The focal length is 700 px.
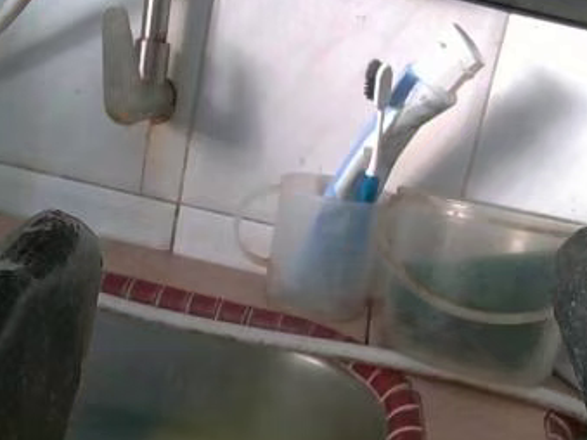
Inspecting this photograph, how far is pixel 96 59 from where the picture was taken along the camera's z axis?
0.477m

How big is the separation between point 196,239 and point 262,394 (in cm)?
13.2

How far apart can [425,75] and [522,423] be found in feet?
0.615

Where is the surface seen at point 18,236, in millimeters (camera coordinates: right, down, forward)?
(-35, 2, 86)

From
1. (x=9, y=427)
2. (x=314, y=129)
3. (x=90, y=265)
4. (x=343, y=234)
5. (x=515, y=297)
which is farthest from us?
(x=314, y=129)

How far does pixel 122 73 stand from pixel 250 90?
97 mm

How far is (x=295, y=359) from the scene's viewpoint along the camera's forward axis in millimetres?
401

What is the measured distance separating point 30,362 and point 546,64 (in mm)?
429

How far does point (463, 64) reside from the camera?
37.0 cm

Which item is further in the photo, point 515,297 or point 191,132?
point 191,132

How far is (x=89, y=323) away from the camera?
9.7 centimetres

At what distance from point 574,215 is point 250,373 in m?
0.232

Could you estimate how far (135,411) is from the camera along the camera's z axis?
1.415ft

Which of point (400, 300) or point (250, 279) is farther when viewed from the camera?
point (250, 279)

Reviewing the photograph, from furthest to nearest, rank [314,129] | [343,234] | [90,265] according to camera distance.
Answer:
[314,129] → [343,234] → [90,265]

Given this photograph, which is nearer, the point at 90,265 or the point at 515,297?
the point at 90,265

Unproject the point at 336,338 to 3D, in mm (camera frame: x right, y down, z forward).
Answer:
(25, 70, 414)

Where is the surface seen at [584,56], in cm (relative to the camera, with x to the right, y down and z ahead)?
(18.1, -10.2, 43.9)

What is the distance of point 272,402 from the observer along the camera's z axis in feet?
1.347

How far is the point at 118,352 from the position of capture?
1.386 feet

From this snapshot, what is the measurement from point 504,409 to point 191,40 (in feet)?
0.986

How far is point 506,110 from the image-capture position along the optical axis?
45.2cm

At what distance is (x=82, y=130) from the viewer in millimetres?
489
